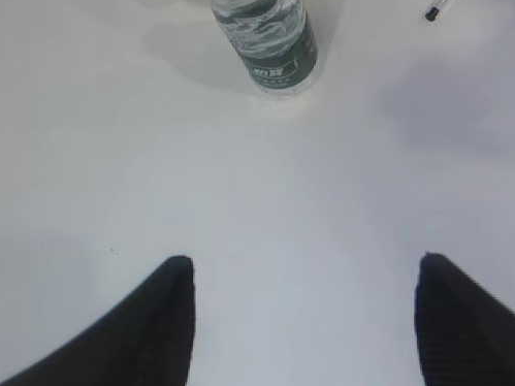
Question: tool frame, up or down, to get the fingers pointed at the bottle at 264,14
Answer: up

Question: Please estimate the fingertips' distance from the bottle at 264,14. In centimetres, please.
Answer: 22.8

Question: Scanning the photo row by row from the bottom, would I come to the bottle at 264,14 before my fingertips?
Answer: no

